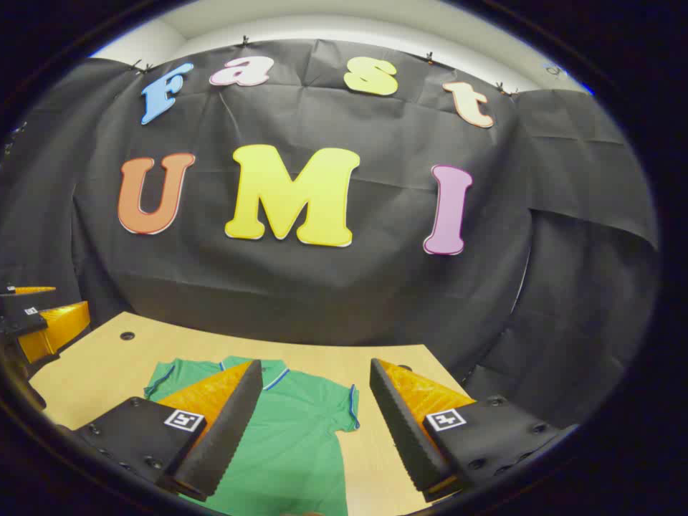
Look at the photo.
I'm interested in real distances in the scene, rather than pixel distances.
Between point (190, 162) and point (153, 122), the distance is 31.3 cm.
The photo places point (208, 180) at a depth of 54.9 cm.
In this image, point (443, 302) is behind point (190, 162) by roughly 18.4 cm.
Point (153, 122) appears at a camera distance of 45.4 cm.
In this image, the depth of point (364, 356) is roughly 64.5 cm.
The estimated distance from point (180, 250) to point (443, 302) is 85.9 cm.
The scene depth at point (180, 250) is 55.6 cm.
